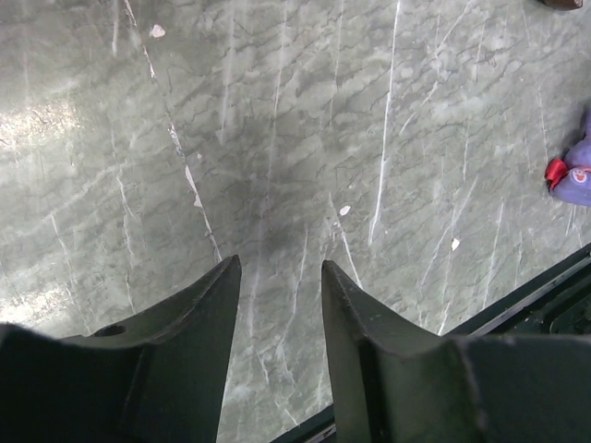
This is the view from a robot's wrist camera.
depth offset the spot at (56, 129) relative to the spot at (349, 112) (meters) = -0.059
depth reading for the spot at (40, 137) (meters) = 0.161
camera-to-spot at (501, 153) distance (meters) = 0.284
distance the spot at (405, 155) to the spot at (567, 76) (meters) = 0.179
